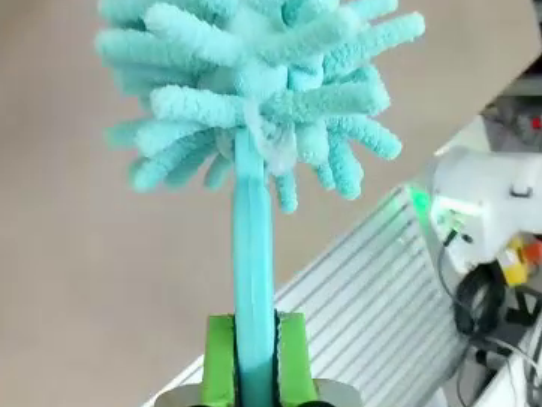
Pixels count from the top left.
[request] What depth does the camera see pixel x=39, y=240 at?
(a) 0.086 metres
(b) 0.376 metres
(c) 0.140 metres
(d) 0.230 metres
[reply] b
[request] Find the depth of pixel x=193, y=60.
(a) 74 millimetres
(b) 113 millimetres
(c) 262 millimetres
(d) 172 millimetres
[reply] b
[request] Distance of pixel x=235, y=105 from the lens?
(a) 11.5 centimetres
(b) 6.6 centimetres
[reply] a
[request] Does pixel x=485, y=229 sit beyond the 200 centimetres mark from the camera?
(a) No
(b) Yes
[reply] a
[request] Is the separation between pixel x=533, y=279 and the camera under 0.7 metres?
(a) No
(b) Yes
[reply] a
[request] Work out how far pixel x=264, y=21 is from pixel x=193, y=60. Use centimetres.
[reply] 1.8 centimetres
